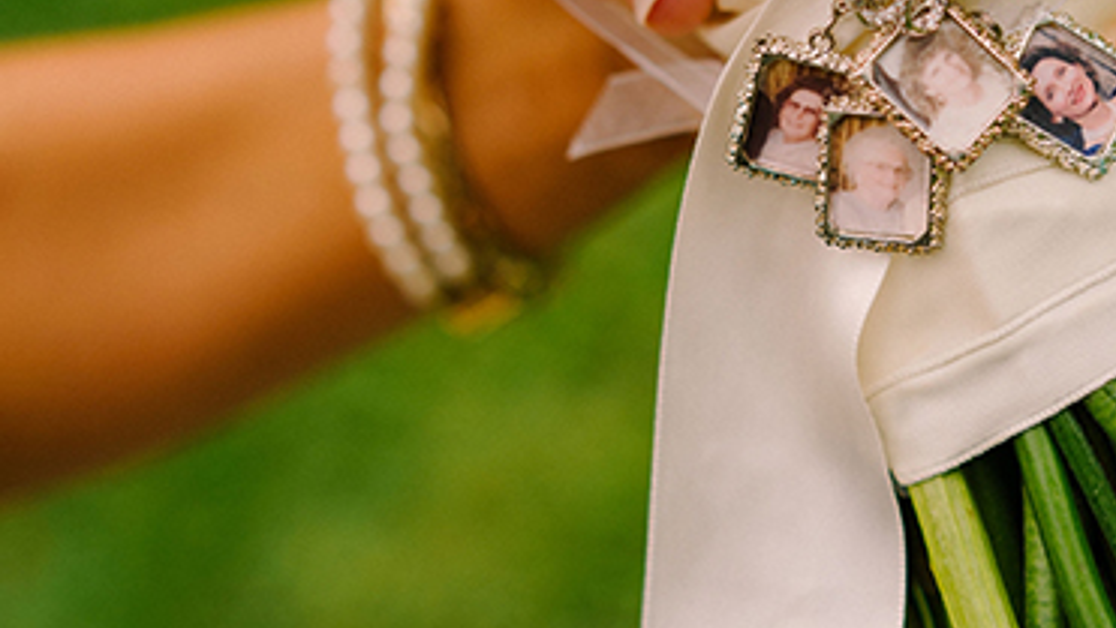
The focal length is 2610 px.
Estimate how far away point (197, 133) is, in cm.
47.7
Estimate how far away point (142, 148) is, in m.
0.474
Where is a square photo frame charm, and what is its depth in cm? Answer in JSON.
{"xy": [1078, 94], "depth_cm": 33.2}
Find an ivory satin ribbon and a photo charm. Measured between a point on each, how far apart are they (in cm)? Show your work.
Ivory satin ribbon: pixel (834, 614), depth ≈ 34.4 cm
Photo charm: pixel (946, 85), depth ≈ 33.1 cm
Gap across the image ≈ 7.0 cm
Depth gap = 34.4 - 33.1 = 1.3 cm
Distance = √(gap across the image² + depth gap²) = √(7.0² + 1.3²) = 7.1 cm
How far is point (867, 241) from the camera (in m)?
0.336
